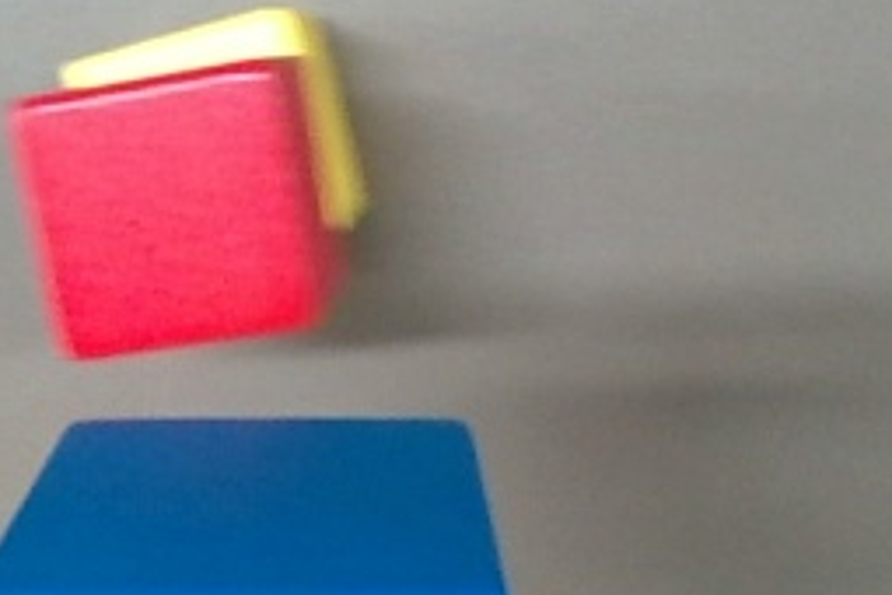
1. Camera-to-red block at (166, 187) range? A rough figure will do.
24 cm.
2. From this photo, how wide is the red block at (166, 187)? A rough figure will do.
5 cm.
